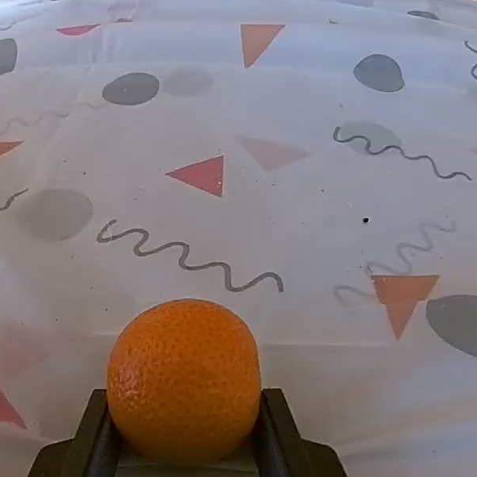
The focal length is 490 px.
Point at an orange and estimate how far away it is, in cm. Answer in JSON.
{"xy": [185, 383], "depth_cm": 9.9}
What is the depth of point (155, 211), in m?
0.181
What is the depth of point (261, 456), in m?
0.102
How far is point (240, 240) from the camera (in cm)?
16.9
